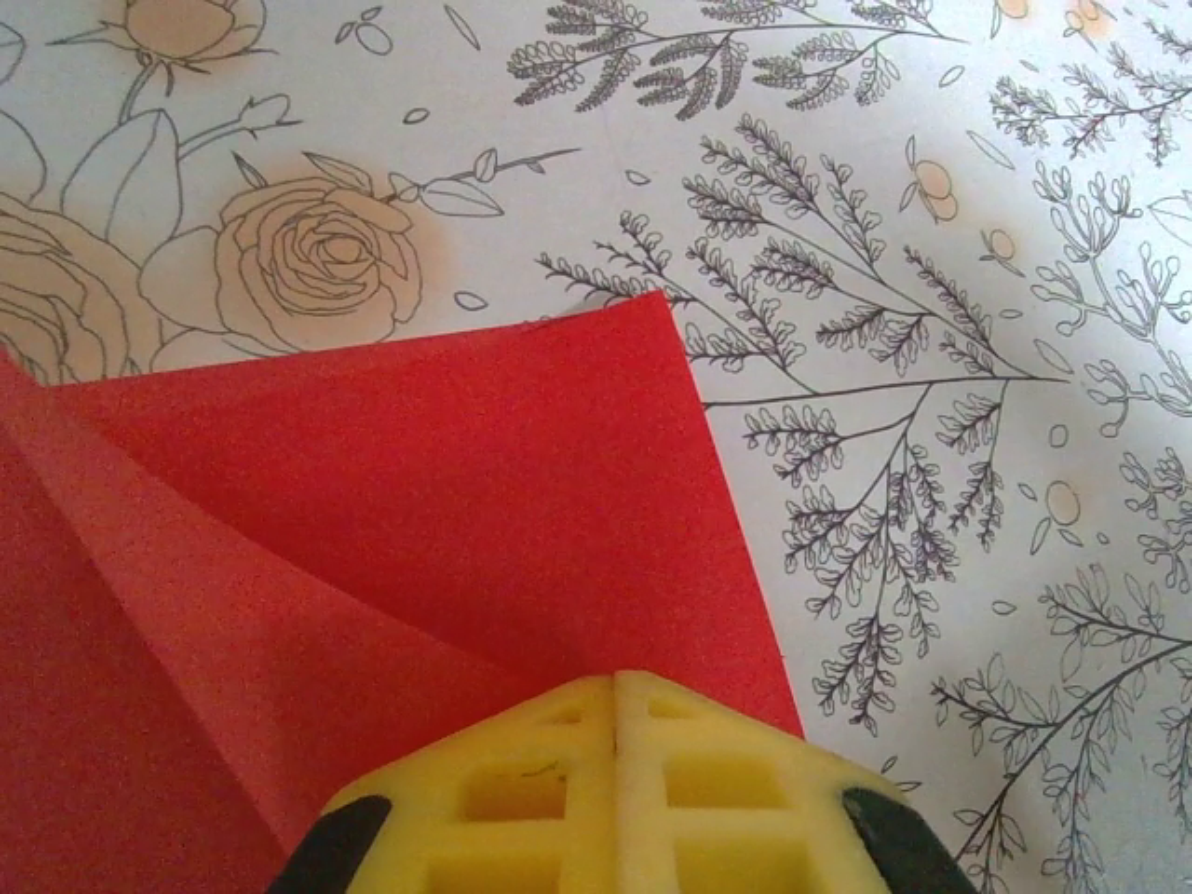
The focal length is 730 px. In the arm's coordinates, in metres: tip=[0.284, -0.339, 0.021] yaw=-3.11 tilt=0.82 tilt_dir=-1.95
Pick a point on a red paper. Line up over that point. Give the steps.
Red paper: at (410, 485)
Spot straight below the gripper: (603, 711)
Offset right in the picture ≈ -0.027 m
Offset up in the picture ≈ 0.028 m
Picture right, in the arm's axes = (cos(yaw), sin(yaw)) = (cos(-3.11), sin(-3.11)) = (-1.000, -0.032)
Picture up, in the arm's axes = (-sin(yaw), cos(yaw)) = (0.032, -1.000)
Move = offset right × picture right + offset up × picture up = -0.027 × (-1.000, -0.032) + 0.028 × (0.032, -1.000) = (0.028, -0.027) m
Goal = tip + move = (0.284, -0.339) + (0.028, -0.027) = (0.312, -0.366) m
Distance to move = √(0.028² + (-0.027)²) = 0.039 m
Already lined up (within 0.02 m)? 0.039 ≥ 0.02, so no
